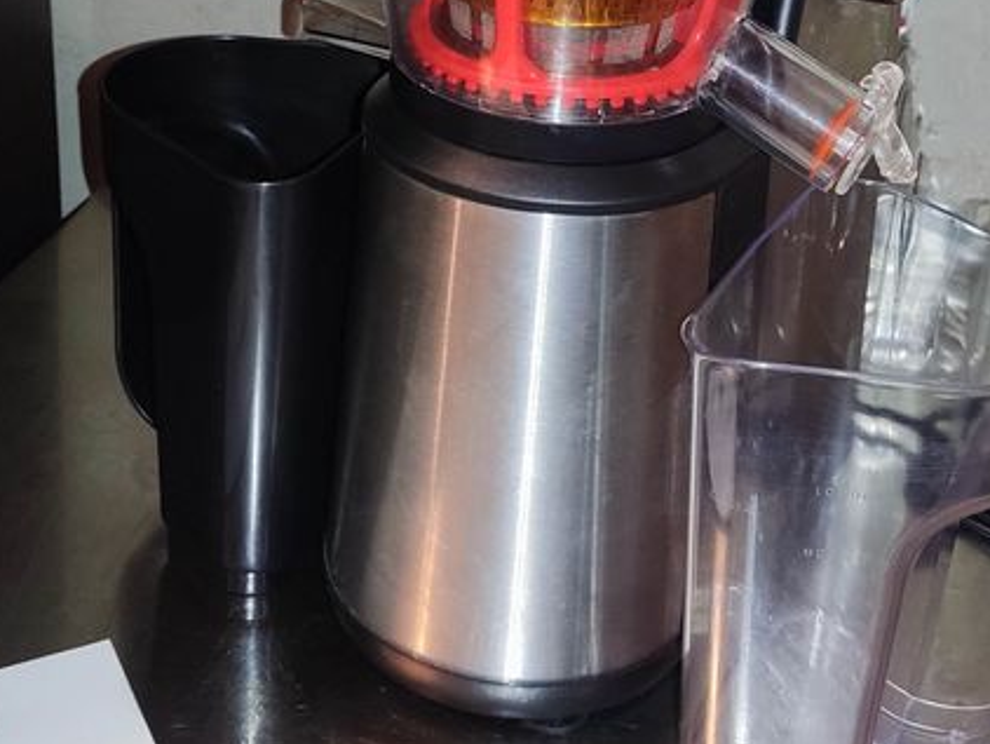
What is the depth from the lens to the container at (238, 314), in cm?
69.3
